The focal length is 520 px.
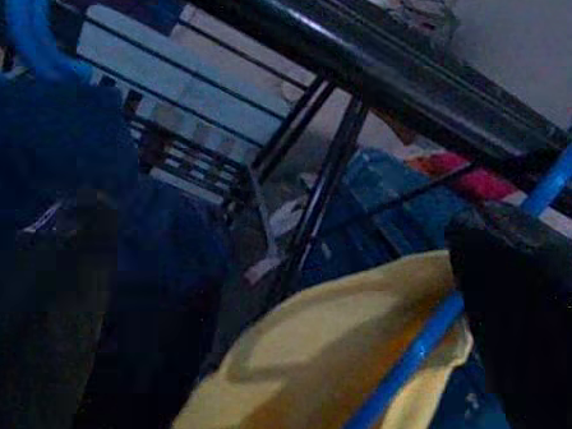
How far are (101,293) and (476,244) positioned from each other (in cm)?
6.7

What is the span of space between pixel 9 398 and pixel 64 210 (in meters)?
0.032

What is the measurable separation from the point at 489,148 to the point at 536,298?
13.8 centimetres

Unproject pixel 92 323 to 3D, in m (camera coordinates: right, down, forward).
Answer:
(-0.033, 0.019, 0.087)

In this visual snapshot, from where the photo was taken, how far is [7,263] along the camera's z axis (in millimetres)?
67

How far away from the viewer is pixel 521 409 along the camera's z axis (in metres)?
0.081

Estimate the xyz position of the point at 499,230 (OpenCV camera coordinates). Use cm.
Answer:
(3.5, 0.3, 8.8)

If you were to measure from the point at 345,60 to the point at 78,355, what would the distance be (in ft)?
0.437

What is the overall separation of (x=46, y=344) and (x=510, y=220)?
7.6 centimetres

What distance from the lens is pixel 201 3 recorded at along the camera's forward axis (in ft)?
0.542

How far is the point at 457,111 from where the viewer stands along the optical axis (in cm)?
19.2

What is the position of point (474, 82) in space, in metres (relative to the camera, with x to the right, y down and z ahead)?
(0.067, -0.048, 0.192)

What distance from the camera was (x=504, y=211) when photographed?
0.313 ft

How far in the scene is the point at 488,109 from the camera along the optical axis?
0.195m

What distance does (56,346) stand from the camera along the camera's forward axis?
71mm

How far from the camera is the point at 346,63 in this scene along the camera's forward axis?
0.178 meters

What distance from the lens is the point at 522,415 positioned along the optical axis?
0.081m

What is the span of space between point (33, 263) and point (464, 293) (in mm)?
75
